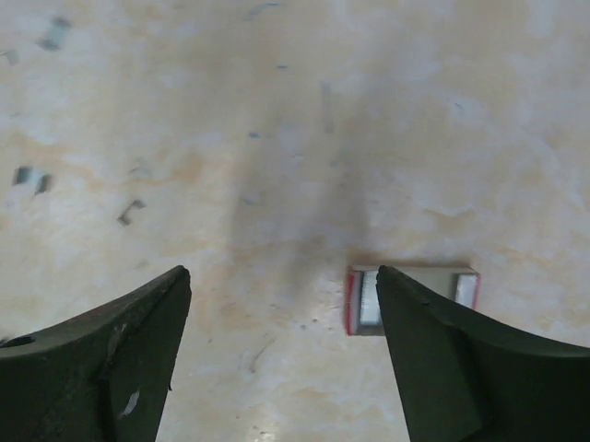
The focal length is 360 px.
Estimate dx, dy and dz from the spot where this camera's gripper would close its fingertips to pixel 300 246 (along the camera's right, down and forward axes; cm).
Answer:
(0.7, -0.8, 4.6)

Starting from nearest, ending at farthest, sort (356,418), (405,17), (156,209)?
1. (405,17)
2. (156,209)
3. (356,418)

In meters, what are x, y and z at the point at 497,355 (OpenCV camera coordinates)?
(0.037, 0.024, 0.066)

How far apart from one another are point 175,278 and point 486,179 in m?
0.159

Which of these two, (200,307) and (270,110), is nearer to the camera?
(270,110)

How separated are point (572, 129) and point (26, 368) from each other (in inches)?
9.12

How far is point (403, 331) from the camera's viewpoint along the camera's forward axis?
11.7 cm

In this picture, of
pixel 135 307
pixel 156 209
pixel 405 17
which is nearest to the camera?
pixel 135 307

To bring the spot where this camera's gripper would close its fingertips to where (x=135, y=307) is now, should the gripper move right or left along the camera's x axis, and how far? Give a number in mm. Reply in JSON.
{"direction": "left", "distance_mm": 39}

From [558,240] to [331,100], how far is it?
0.143 meters

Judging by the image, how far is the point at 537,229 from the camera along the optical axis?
0.628 feet

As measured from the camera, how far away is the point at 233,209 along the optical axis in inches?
7.53

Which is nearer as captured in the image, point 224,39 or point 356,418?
point 224,39

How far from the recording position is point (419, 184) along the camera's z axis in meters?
0.187

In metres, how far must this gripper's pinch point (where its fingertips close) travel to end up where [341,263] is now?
0.056

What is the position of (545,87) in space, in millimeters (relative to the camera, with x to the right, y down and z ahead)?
(124, -68, 176)

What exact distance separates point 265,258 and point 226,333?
5.1 centimetres

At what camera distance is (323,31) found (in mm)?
172

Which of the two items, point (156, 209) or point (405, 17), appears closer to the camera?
point (405, 17)

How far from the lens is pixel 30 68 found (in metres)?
0.178

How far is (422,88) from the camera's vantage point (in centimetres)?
17.7

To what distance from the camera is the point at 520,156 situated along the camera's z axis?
18.4 cm

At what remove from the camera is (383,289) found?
0.143m

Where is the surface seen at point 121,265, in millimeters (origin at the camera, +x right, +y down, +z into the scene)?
(-96, 23, 199)

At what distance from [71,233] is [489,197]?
0.738ft

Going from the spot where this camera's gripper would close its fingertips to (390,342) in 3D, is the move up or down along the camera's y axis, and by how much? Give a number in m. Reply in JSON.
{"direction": "down", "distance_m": 0.024}

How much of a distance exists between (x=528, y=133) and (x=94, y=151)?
0.223m
